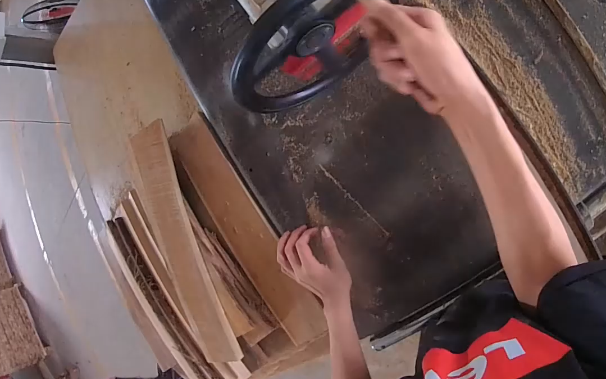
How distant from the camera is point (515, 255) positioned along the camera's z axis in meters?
0.294

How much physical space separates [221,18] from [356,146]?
0.410m

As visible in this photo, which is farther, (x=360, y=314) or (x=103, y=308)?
(x=103, y=308)

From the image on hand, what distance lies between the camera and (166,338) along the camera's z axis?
0.781 m

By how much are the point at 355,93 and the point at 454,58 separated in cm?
31.1

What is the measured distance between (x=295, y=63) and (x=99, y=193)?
807 millimetres

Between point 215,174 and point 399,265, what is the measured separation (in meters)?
0.408

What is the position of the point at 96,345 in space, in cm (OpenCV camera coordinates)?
(-201.1, 143.1, 259.9)

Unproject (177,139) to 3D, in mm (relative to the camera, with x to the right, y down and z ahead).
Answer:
(-298, -115, 772)

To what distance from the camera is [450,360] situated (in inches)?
11.18

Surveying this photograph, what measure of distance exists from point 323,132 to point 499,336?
0.435m

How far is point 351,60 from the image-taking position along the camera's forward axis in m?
0.451

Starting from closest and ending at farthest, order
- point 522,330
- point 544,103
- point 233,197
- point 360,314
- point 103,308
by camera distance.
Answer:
point 522,330, point 544,103, point 360,314, point 233,197, point 103,308

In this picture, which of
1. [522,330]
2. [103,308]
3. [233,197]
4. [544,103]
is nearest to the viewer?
[522,330]

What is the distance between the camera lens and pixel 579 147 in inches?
16.13

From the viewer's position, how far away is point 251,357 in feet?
2.230

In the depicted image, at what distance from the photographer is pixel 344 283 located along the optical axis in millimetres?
555

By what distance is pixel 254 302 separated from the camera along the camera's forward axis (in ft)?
2.214

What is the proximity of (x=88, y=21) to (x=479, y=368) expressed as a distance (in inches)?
54.13

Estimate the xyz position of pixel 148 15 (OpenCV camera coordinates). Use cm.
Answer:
(-43.6, -46.7, 79.2)

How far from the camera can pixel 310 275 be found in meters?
0.560

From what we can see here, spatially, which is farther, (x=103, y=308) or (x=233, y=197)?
(x=103, y=308)

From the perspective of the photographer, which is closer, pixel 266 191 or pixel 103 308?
pixel 266 191
